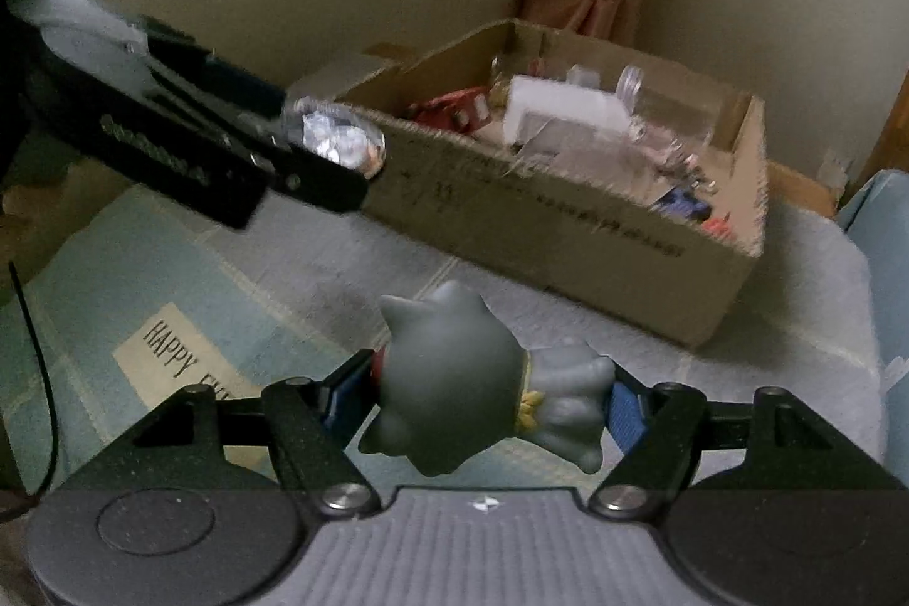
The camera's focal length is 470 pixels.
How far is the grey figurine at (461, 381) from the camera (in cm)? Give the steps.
Physical size ≈ 6.0 cm
Opposite edges: (377, 369), (605, 402)
Apparent size = √((605 − 377)² + (402 − 369)²) = 230 px
Distance from the camera = focal length × physical size ÷ apparent size = 470 × 6.0 ÷ 230 = 12.3 cm
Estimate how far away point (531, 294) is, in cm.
26.2
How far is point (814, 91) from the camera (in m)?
0.905
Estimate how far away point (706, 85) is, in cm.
35.8
